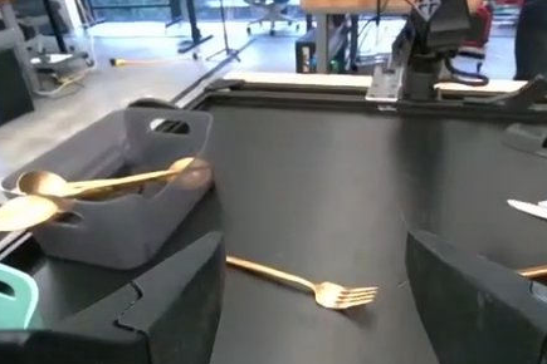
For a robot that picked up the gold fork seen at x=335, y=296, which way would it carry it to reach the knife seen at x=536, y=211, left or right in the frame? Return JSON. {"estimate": "right"}
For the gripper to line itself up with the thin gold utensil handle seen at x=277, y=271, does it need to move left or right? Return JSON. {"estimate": "left"}
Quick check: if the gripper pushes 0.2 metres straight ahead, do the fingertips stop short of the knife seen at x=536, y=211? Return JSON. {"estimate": true}
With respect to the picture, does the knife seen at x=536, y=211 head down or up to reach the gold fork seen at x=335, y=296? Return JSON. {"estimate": "down"}
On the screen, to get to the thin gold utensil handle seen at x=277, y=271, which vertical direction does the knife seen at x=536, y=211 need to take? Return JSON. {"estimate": "down"}
